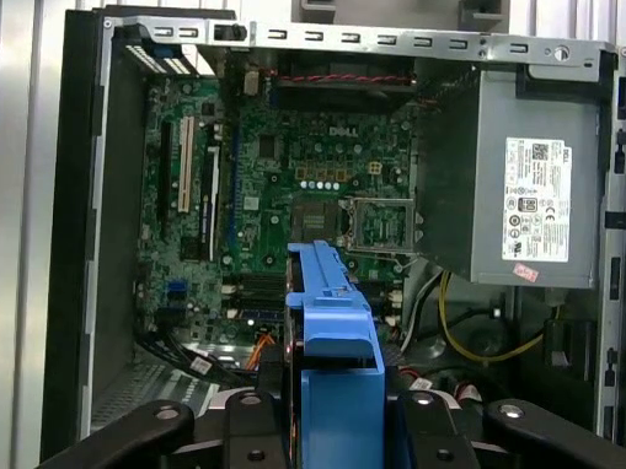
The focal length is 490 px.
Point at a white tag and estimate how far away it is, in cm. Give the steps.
Position in the image: (538, 168)
Opposite edges: (535, 261), (539, 139)
Apparent size = √((539 - 535)² + (261 - 139)²) = 122 px
Actual size ≈ 7.7 cm
Distance = focal length · actual size / apparent size = 490 · 7.7 / 122 = 30.9 cm
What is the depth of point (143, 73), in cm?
42.8
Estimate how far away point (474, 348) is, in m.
0.455
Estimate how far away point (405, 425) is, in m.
0.107
